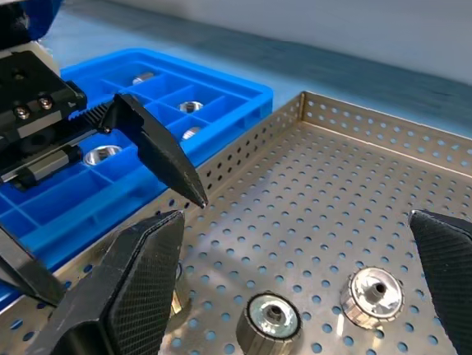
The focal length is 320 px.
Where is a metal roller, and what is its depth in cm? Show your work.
Location: (269, 324)
Opposite edges: (242, 312), (293, 344)
Apparent size = sqrt((293 - 242)^2 + (344 - 312)^2) = 60 px
Physical size: about 3.3 cm
Depth = focal length * physical size / apparent size = 320 * 3.3 / 60 = 17.6 cm
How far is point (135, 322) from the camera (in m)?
0.07
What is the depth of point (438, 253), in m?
0.09
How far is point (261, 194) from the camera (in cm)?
30.6
